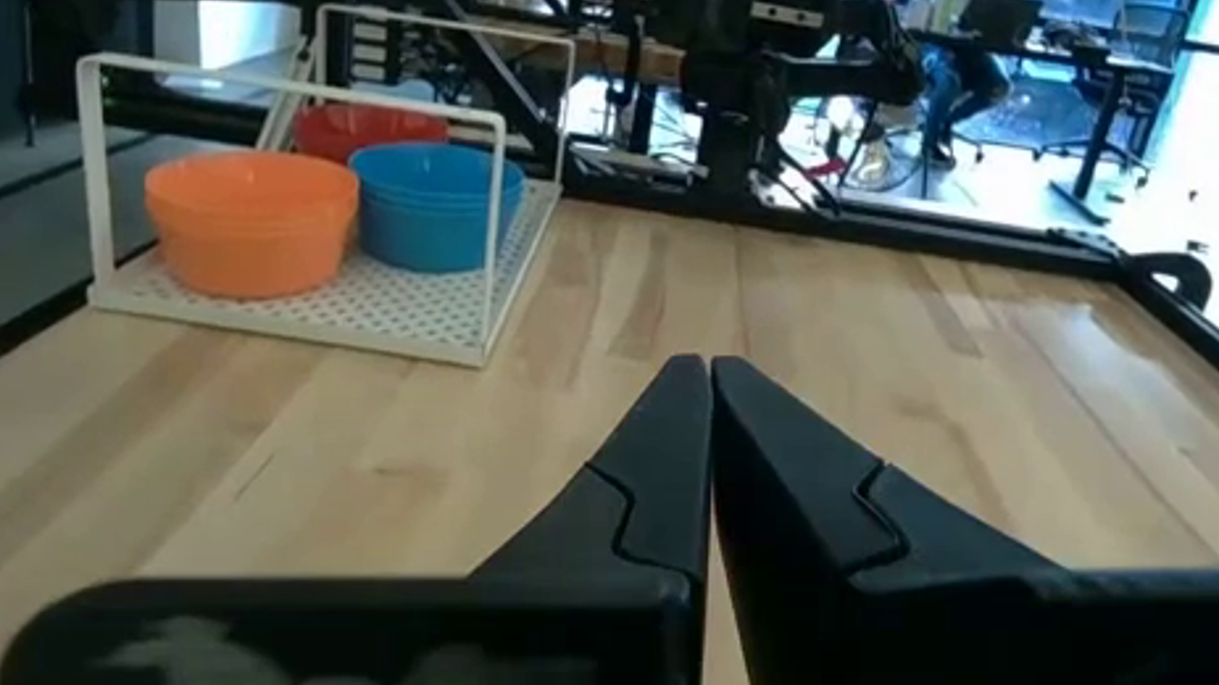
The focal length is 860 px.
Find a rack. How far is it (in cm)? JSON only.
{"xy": [390, 312], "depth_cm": 51.1}
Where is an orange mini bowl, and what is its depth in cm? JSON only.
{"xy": [256, 209], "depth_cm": 53.1}
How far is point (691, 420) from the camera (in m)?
0.086
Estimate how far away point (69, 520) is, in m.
0.319
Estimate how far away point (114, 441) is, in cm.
36.4
